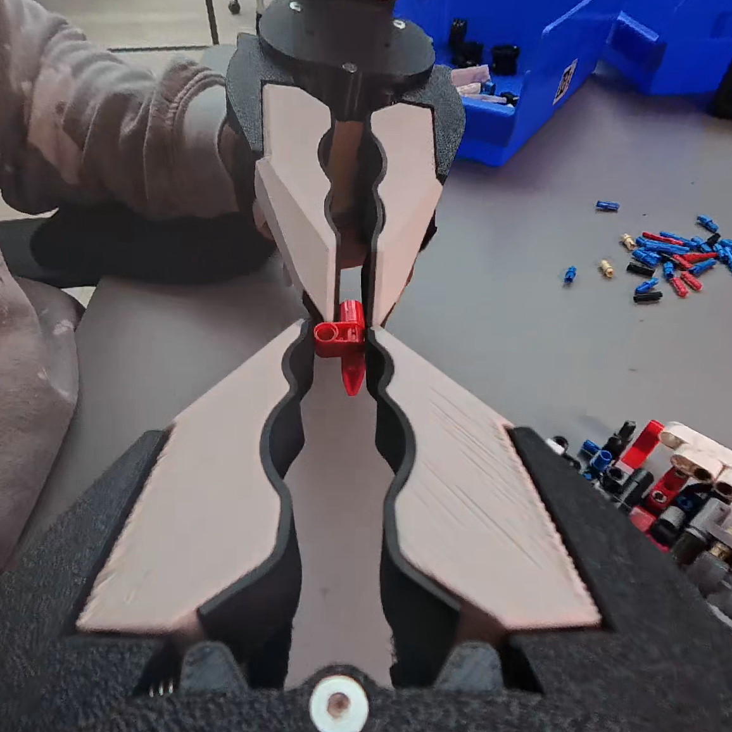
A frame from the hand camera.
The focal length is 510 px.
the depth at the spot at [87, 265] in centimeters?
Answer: approximately 33.4 cm
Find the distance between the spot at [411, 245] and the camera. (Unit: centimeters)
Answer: approximately 17.0 cm
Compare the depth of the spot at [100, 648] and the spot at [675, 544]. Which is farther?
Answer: the spot at [675, 544]
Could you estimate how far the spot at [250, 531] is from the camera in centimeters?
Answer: approximately 7.4 cm
